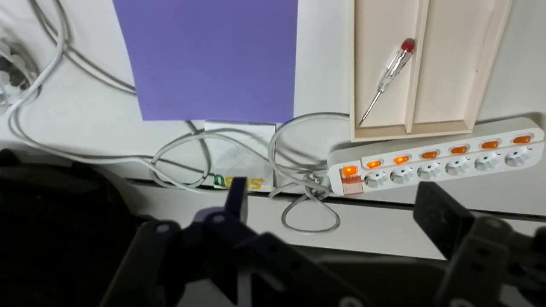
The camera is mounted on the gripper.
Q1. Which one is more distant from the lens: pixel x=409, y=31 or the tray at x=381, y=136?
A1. The farther one is the tray at x=381, y=136.

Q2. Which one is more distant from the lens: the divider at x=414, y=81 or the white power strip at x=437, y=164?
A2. The farther one is the white power strip.

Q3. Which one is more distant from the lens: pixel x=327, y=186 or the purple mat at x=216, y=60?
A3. The farther one is pixel x=327, y=186.

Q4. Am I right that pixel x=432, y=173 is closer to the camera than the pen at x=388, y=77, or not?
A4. no

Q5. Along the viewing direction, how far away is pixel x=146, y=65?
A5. 19.4 in, roughly.

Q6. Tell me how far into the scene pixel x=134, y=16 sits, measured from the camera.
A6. It's 17.7 in away.

